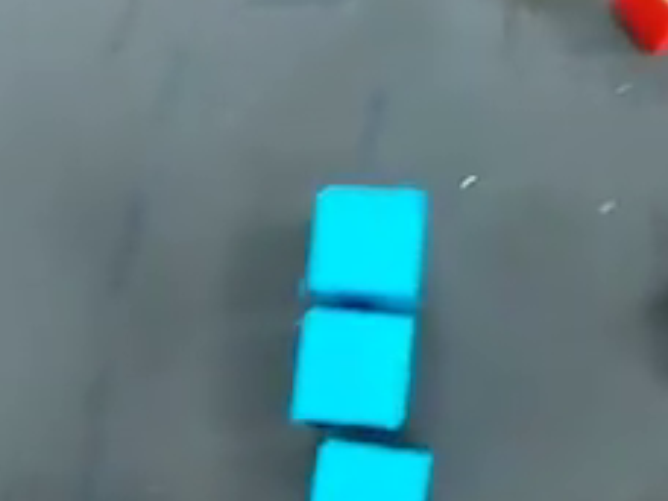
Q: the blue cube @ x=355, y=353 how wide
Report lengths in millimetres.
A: About 31 mm
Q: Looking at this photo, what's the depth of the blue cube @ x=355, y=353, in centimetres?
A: About 17 cm
